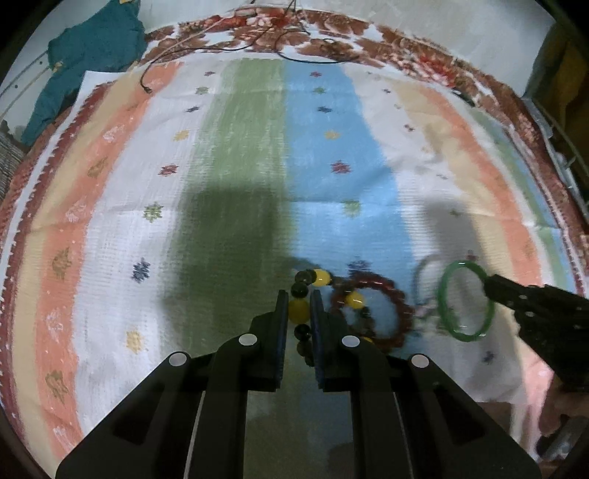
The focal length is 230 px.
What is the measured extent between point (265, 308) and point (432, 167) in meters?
0.27

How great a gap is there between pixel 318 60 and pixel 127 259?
0.51 m

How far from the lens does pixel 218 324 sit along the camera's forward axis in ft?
0.50

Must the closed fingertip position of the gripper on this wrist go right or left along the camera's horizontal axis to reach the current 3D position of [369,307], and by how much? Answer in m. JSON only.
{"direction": "right", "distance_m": 0.059}

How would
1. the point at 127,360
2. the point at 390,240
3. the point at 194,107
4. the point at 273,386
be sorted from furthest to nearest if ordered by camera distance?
the point at 194,107
the point at 390,240
the point at 127,360
the point at 273,386

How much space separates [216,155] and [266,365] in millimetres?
223

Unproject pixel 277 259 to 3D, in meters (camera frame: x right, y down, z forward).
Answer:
(-0.017, 0.013, 0.181)

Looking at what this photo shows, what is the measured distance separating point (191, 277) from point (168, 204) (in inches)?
3.11

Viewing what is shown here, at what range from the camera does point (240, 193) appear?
0.20m

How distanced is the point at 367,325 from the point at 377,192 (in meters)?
0.14

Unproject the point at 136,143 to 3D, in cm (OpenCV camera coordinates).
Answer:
(-21.4, -13.1, 22.0)

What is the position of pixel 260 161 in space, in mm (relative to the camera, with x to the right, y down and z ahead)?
(-40, -86, 226)

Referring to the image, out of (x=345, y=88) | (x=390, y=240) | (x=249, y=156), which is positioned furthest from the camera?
(x=345, y=88)

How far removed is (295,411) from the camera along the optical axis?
13.2cm

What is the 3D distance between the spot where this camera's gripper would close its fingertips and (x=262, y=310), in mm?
44

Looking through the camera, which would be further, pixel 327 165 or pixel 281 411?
pixel 327 165

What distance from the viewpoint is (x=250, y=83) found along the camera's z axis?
296mm

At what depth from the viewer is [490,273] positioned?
199 mm

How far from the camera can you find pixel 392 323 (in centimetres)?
17.1

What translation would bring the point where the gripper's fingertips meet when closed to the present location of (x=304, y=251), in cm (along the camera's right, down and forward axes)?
(0.5, -2.8, 5.7)

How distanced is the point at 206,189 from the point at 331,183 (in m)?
0.12

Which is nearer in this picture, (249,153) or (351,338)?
(351,338)

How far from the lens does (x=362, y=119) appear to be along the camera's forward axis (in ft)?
0.93

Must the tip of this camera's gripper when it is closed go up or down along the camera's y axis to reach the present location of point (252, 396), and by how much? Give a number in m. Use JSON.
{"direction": "down", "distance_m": 0.074}

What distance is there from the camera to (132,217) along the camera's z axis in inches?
6.98

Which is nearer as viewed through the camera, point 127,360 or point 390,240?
point 127,360

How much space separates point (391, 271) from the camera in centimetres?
19.0
